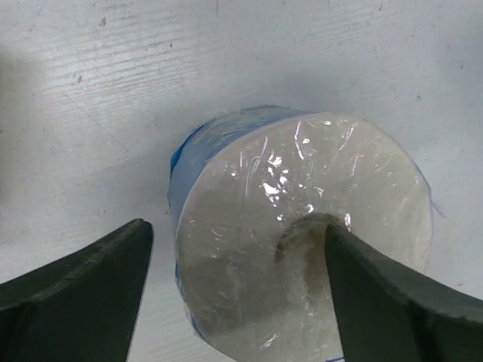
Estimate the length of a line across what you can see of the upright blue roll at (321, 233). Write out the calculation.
Actual span ≈ 10.4 cm
Endpoints: (174, 247), (431, 224)
Apparent span = √((431 − 174)² + (247 − 224)²) = 258 px
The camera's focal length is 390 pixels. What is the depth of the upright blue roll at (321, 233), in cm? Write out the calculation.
Distance from the camera = focal length × actual span ÷ apparent span = 390 × 10.4 ÷ 258 = 15.7 cm
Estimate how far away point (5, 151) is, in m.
0.219
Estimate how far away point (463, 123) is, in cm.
27.5
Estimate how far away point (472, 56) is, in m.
0.265
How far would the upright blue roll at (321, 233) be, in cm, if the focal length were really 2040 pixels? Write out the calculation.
Distance from the camera = focal length × actual span ÷ apparent span = 2040 × 10.4 ÷ 258 = 82.2 cm
